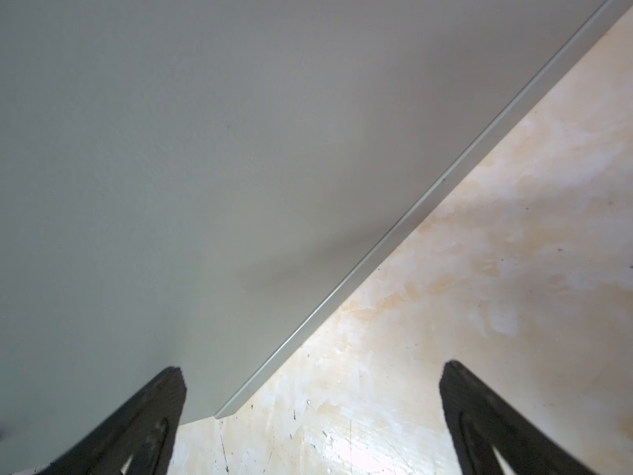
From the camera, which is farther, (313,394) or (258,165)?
(313,394)

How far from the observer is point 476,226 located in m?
0.163

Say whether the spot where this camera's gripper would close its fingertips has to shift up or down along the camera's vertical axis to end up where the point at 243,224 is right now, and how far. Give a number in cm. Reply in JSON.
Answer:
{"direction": "up", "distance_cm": 5.1}

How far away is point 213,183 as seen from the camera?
0.090 m

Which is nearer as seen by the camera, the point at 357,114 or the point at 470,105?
the point at 357,114

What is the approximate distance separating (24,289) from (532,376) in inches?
8.29

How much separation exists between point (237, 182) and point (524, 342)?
157 mm

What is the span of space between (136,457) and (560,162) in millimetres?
220

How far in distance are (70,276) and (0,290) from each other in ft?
0.054

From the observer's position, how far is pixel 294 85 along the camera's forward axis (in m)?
0.082

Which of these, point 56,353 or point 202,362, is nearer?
point 56,353

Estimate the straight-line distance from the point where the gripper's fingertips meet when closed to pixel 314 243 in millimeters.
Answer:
64

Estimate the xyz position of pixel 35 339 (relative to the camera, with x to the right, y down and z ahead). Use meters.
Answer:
(-0.103, 0.035, 0.097)

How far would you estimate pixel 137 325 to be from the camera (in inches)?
4.64

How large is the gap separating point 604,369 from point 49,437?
27.1cm

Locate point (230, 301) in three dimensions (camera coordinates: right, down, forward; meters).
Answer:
(-0.045, 0.031, 0.140)

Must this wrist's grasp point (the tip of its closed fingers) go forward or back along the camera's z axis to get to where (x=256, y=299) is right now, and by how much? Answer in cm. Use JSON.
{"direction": "forward", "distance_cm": 5.5}

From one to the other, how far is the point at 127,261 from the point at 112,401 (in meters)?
0.105

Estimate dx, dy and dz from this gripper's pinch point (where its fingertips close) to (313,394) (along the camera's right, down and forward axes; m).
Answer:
(0.000, 0.065, 0.111)

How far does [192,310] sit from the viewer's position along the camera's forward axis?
130 millimetres

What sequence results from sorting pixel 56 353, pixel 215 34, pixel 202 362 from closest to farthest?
pixel 215 34
pixel 56 353
pixel 202 362

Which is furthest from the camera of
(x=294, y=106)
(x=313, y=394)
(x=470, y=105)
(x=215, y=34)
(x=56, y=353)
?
(x=313, y=394)

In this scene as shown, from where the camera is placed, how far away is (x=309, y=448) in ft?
0.655

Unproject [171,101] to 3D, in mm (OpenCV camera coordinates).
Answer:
(-39, -34, 68)

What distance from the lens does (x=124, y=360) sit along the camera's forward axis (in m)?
0.131

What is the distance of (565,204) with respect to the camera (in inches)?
5.55

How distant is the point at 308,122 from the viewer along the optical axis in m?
0.093
